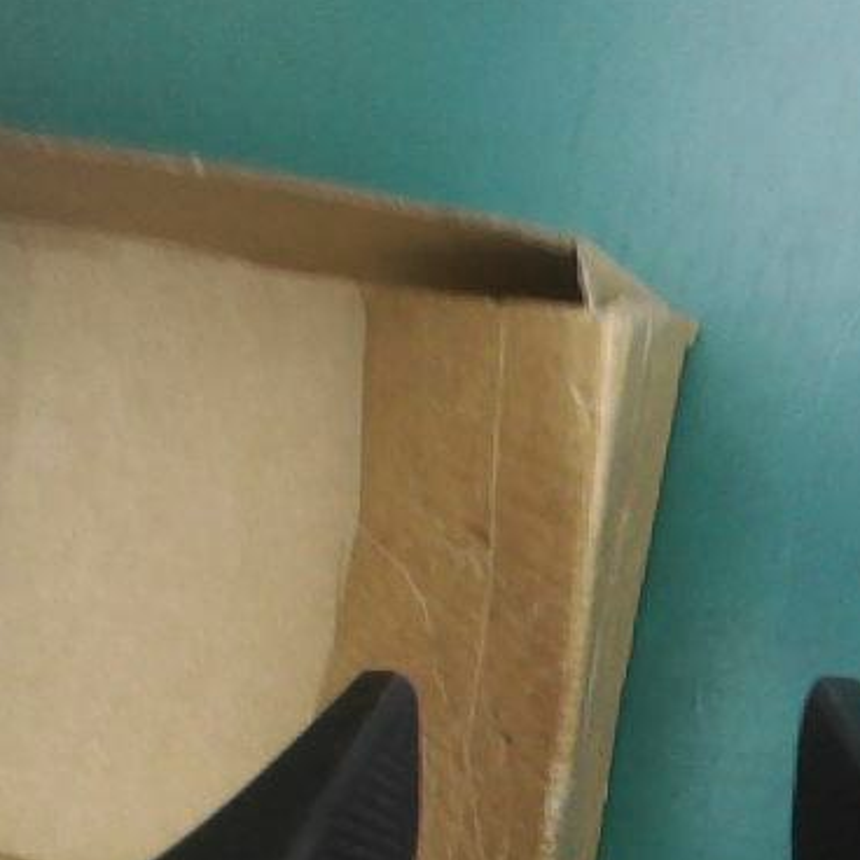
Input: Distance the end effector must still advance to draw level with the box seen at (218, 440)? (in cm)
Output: 16.9 cm
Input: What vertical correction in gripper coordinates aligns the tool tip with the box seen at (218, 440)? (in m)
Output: down by 0.026 m
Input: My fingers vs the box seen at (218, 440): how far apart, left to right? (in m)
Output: left by 0.096 m
